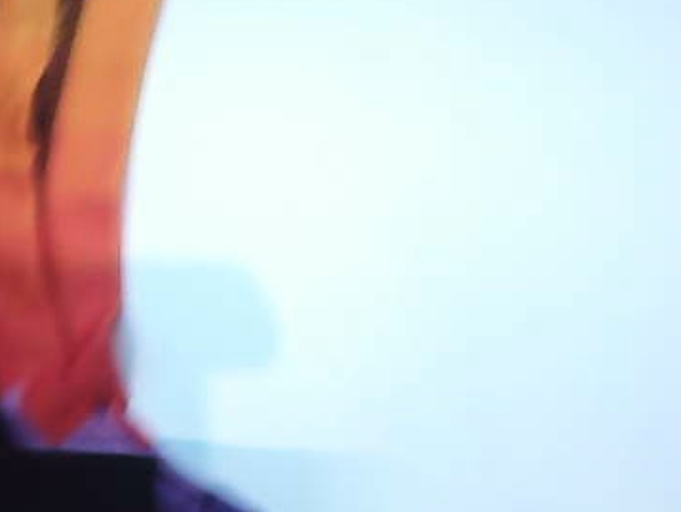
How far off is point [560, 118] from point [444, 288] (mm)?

50 millimetres

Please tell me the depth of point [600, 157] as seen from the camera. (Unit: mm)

212 millimetres

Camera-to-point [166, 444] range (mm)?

197 millimetres

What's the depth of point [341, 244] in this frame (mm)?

210 millimetres

